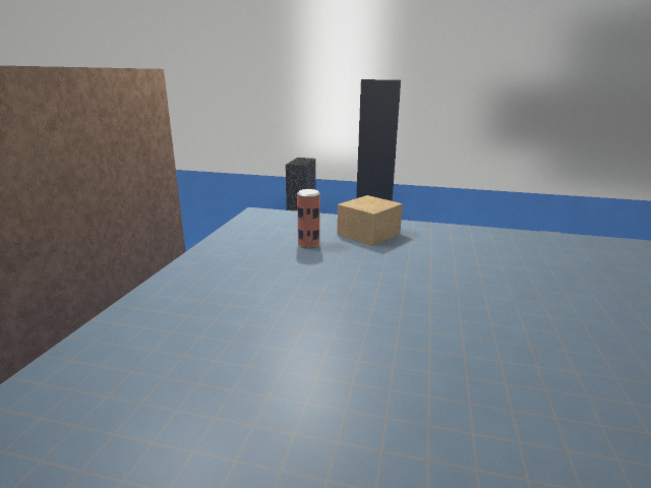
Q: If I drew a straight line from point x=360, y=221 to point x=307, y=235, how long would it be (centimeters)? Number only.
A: 13.8
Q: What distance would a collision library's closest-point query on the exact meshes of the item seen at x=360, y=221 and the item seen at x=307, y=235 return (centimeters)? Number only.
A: 7.6
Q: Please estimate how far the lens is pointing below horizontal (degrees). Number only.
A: 22
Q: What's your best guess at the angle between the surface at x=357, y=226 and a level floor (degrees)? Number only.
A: 90
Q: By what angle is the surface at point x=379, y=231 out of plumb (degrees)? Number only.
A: 0
